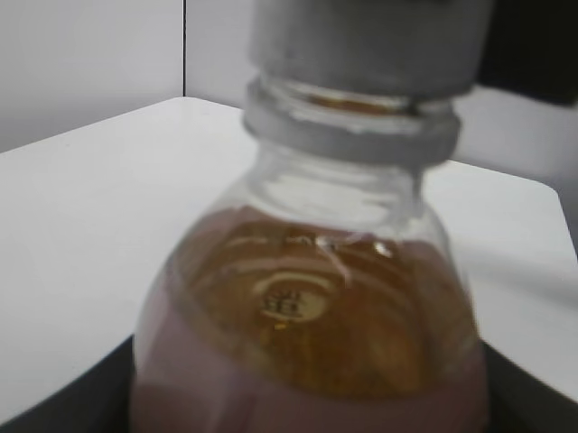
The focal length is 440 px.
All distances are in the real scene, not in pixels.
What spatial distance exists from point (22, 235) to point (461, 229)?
32.7 cm

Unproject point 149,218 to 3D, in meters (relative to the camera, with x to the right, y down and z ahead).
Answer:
(-0.109, 0.011, 0.340)

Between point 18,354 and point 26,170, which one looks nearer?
point 18,354

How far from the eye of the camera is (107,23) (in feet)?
1.668

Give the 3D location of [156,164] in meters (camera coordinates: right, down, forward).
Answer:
(-0.126, -0.037, 0.417)

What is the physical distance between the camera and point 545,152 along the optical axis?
0.489 meters

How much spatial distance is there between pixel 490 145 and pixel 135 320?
1.413 ft

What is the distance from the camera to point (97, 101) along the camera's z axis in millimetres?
534

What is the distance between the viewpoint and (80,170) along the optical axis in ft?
1.238

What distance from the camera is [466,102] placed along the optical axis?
1.660 ft

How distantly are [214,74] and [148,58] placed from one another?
0.089m

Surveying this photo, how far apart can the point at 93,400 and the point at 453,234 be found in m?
0.334

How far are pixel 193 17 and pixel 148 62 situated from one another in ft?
0.290

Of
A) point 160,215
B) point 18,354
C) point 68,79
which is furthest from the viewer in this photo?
point 68,79

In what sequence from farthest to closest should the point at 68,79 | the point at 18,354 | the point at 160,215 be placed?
1. the point at 68,79
2. the point at 160,215
3. the point at 18,354

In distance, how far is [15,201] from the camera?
1.049 ft

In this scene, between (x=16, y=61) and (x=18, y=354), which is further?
(x=16, y=61)

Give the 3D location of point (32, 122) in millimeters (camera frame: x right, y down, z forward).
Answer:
(-272, -86, 469)

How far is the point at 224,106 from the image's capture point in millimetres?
604

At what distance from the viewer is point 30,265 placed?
0.889 feet

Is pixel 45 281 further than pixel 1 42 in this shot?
No

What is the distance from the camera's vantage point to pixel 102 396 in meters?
0.070

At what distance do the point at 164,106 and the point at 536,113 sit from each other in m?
0.425
